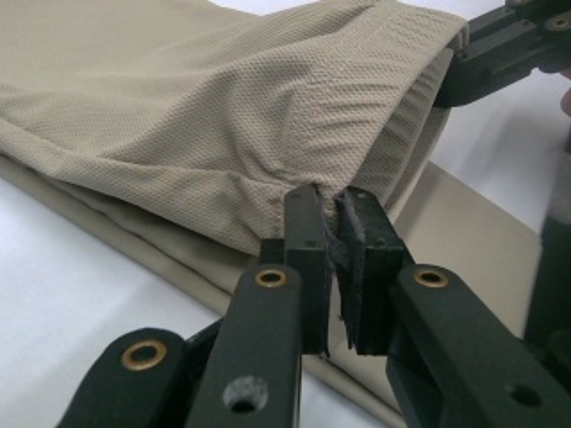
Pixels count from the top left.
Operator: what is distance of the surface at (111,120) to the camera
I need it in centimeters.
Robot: 17.2 cm.
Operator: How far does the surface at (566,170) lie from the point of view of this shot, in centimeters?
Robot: 23.4 cm.
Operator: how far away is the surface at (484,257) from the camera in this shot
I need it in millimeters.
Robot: 179 mm.
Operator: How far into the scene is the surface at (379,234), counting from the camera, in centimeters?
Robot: 8.4 cm.
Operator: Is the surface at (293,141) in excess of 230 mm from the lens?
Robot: No.
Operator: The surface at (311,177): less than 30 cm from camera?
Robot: Yes.
